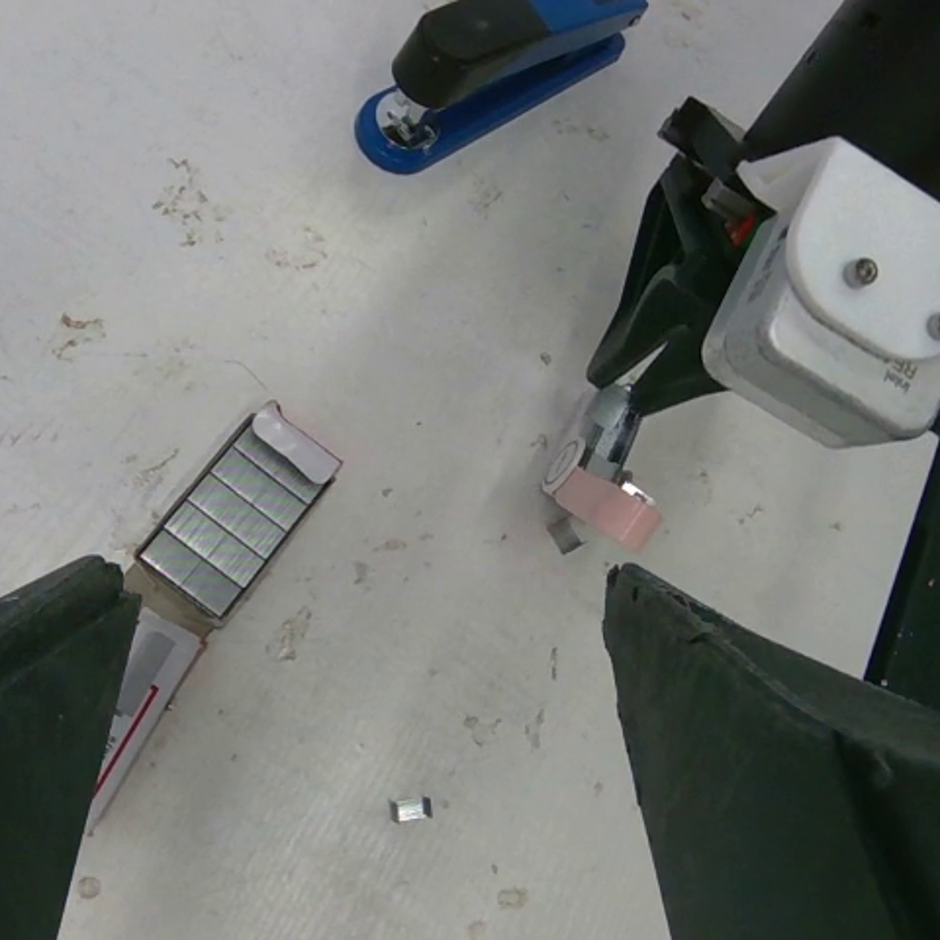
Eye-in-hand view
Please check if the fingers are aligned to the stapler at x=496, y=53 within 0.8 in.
No.
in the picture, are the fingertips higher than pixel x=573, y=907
Yes.
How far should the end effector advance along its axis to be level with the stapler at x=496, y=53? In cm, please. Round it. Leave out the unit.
25
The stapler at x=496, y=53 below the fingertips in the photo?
No.
